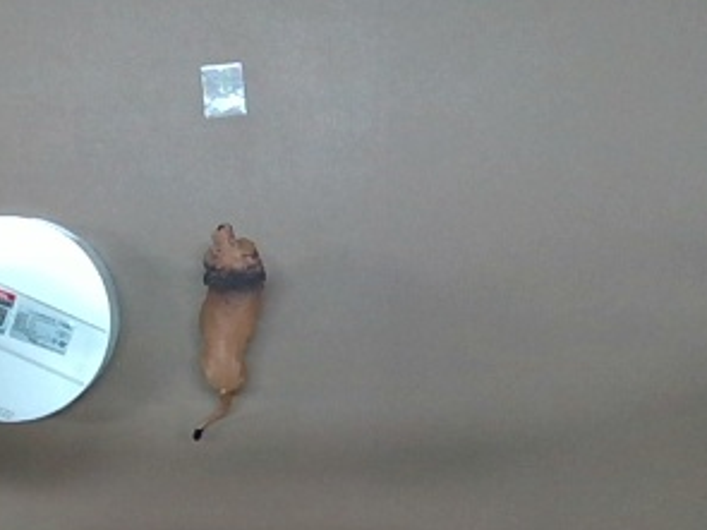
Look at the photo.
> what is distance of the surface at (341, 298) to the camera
~553 mm
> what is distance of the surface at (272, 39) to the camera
~543 mm
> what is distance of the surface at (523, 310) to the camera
~565 mm
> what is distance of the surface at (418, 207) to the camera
~556 mm
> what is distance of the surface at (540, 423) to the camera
~568 mm
